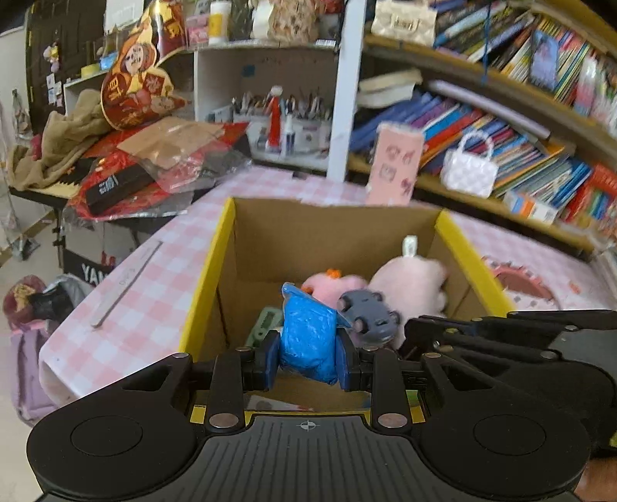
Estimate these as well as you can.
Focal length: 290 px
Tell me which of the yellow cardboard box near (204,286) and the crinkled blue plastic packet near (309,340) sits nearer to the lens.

the crinkled blue plastic packet

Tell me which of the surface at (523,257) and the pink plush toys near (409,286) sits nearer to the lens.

the pink plush toys near (409,286)

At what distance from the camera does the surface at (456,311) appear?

263 mm

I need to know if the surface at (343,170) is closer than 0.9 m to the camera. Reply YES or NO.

YES

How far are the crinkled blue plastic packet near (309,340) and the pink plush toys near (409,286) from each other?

155 mm

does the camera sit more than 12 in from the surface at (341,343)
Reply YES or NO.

NO

